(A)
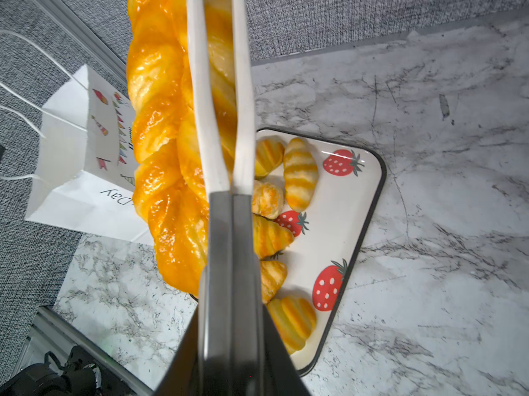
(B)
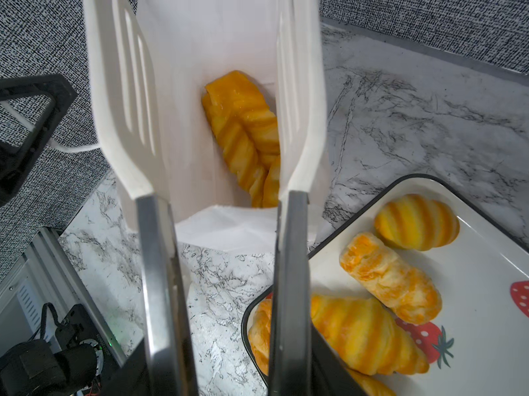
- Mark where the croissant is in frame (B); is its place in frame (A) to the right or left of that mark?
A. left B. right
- A. left
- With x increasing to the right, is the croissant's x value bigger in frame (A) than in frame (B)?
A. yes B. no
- B. no
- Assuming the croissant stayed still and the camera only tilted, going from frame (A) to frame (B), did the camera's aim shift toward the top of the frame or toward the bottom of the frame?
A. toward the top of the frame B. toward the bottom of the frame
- A. toward the top of the frame
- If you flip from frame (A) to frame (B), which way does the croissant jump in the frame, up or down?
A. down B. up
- A. down
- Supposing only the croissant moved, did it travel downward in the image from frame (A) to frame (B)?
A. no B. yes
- B. yes
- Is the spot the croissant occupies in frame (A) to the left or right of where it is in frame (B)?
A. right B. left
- B. left
